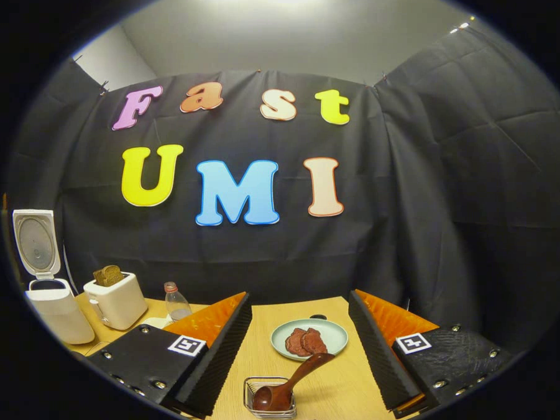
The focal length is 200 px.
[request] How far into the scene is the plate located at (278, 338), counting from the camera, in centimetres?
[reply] 43.7 centimetres
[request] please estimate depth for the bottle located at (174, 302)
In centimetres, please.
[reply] 37.6 centimetres
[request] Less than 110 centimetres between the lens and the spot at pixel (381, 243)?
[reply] Yep
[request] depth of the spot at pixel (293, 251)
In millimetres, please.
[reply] 839 millimetres
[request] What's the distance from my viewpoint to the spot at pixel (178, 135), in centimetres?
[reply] 78.9 centimetres
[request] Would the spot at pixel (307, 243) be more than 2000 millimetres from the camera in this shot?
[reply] Nope
